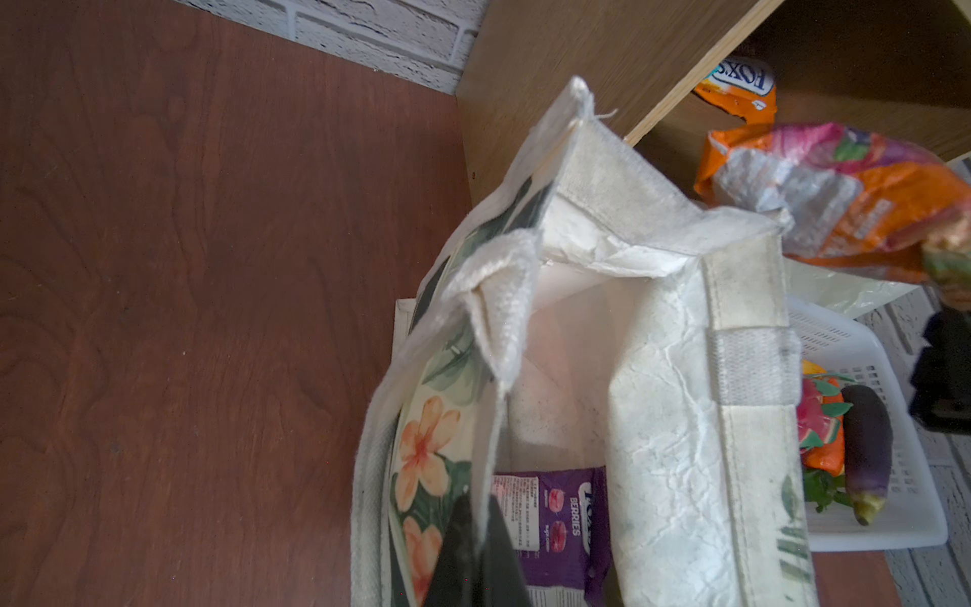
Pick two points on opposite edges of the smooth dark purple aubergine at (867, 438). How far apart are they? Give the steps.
Real span ≈ 18.6 cm
Endpoints: (866, 386), (871, 522)
Span in pixels = sqrt((871 - 866)^2 + (522 - 386)^2) = 136 px
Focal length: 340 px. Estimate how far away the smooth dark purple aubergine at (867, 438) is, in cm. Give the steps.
Depth = focal length * real span / span in pixels = 340 * 18.6 / 136 = 46.5 cm
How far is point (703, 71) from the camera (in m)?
0.170
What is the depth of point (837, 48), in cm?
34.8
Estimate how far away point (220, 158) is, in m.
0.312
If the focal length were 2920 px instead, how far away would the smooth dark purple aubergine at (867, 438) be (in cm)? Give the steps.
Depth = focal length * real span / span in pixels = 2920 * 18.6 / 136 = 399.4 cm
